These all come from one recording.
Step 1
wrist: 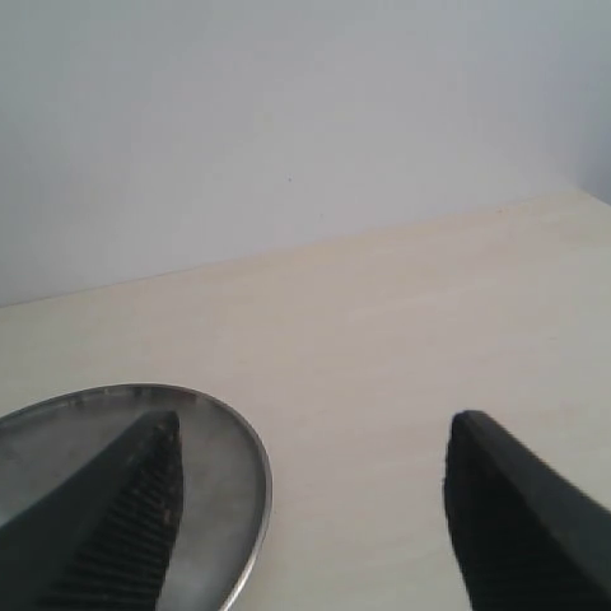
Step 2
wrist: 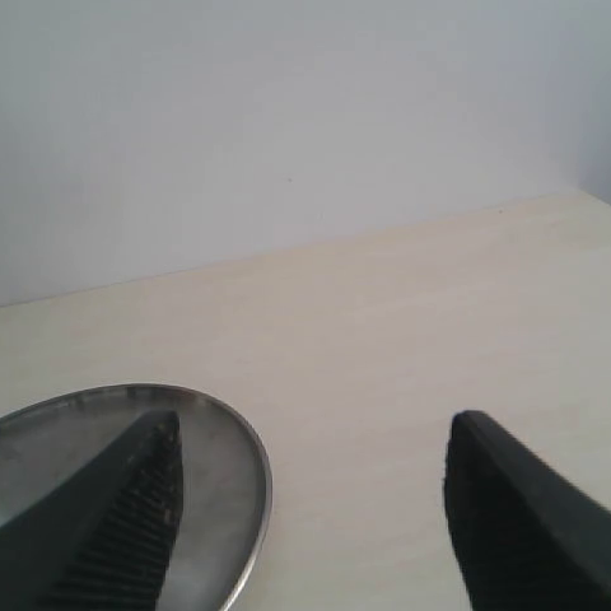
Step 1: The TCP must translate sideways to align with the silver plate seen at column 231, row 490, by 5.0 cm left.
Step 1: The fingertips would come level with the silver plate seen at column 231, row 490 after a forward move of 22.1 cm.
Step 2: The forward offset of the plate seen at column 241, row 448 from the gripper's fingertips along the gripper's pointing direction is 25.0 cm.
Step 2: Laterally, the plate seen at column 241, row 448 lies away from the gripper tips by 4.6 cm left.
